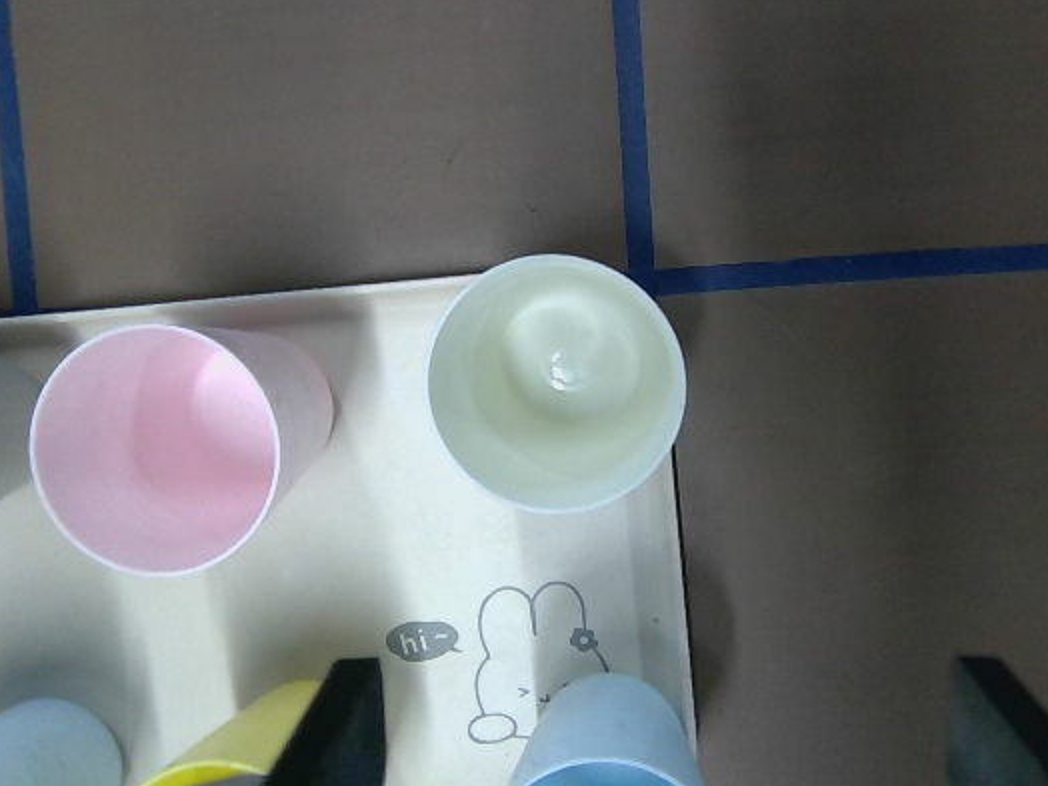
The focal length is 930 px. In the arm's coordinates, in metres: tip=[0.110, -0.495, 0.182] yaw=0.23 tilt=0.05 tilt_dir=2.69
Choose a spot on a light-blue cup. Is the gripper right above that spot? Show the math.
Light-blue cup: pixel (609, 755)
Spot straight below the gripper: (655, 464)
Error right in the picture: about -0.016 m
Error up in the picture: about -0.073 m
Picture right, in the arm's axes = (cos(yaw), sin(yaw)) = (cos(0.23), sin(0.23)) = (0.974, 0.228)
Picture up, in the arm's axes = (-sin(yaw), cos(yaw)) = (-0.228, 0.974)
Move = error right * picture right + error up * picture up = -0.016 * (0.974, 0.228) + (-0.073) * (-0.228, 0.974) = (0.001, -0.075) m
Goal = tip + move = (0.110, -0.495) + (0.001, -0.075) = (0.111, -0.570) m
Length of the move = sqrt(0.001^2 + (-0.075)^2) = 0.075 m
Lined up (within 0.02 m)? 0.075 >= 0.02, so no
